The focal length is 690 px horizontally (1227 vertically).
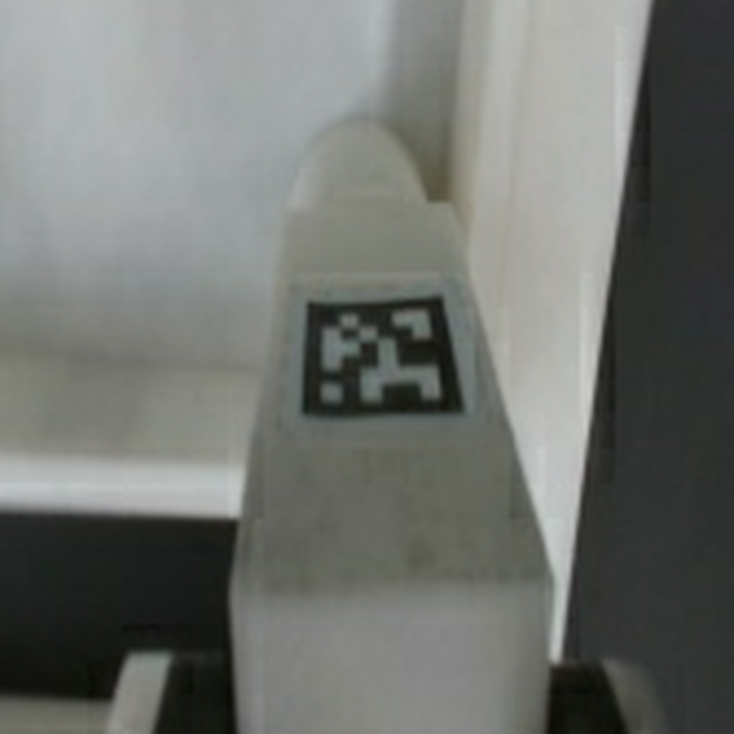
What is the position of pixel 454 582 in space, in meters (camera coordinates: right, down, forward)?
(0.008, 0.012, 0.068)

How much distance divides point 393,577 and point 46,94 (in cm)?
11.1

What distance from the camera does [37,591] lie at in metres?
0.175

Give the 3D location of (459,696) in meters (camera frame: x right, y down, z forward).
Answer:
(0.009, 0.018, 0.070)

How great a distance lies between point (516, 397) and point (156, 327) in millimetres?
80

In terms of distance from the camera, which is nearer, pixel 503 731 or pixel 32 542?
pixel 503 731

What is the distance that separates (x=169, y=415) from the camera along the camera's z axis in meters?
0.149

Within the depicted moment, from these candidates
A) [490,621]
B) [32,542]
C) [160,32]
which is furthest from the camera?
[32,542]

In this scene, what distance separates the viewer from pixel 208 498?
14.1 cm

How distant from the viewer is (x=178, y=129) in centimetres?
14.6

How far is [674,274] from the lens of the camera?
0.166 meters

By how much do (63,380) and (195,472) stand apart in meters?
0.037

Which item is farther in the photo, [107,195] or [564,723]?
[107,195]

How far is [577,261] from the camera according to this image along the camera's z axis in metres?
0.131

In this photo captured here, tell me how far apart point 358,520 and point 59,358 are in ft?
0.362

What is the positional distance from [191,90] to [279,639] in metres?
0.095

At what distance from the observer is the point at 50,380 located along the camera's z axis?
0.152m

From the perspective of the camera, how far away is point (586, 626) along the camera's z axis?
0.626 ft

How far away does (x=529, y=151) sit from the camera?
125mm

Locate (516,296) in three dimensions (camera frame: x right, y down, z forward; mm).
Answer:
(28, -7, 132)

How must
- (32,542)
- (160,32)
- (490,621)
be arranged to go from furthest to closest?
(32,542), (160,32), (490,621)

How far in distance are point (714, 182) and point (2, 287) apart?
0.161 m

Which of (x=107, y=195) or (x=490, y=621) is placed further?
(x=107, y=195)
